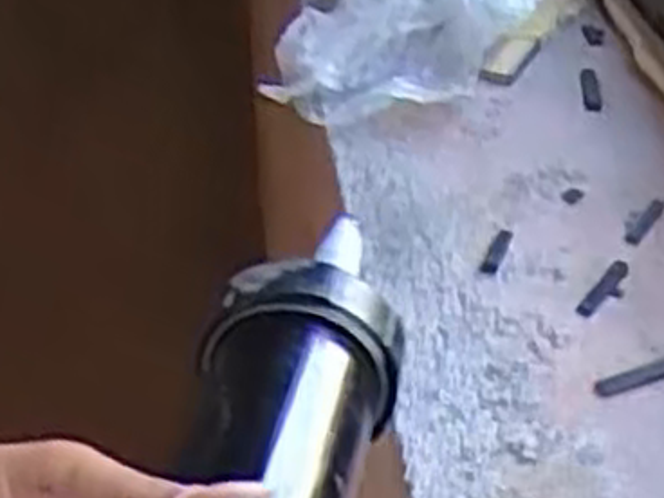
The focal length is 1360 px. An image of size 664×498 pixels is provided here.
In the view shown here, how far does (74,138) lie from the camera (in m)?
2.102

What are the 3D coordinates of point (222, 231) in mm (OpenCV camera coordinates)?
(-154, -25, 1941)

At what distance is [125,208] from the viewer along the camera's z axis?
207.7 centimetres

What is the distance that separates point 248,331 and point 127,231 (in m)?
1.700

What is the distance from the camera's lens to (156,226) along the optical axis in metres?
2.031

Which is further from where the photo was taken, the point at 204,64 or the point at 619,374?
the point at 204,64

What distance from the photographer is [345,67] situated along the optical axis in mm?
792

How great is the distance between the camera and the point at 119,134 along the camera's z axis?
2041 millimetres

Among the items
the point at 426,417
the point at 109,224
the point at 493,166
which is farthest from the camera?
the point at 109,224

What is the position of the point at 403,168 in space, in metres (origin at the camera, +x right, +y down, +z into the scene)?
(0.039, -0.044, 0.739)

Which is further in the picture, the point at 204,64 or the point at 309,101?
the point at 204,64

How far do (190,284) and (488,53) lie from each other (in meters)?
1.278

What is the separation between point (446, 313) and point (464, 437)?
0.267 ft

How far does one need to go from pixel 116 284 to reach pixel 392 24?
1.386m

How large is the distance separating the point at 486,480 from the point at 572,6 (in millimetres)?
401

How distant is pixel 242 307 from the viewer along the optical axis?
1.372 ft

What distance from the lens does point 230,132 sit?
1854mm

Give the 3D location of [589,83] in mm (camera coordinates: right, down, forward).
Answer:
(155, -100, 809)

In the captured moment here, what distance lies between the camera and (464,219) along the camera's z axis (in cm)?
70.7

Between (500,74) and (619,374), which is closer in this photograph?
(619,374)

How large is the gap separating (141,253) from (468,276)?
1446 mm

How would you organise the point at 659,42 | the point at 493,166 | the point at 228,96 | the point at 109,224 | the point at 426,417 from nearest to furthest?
the point at 426,417, the point at 493,166, the point at 659,42, the point at 228,96, the point at 109,224

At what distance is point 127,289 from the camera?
211.2 centimetres
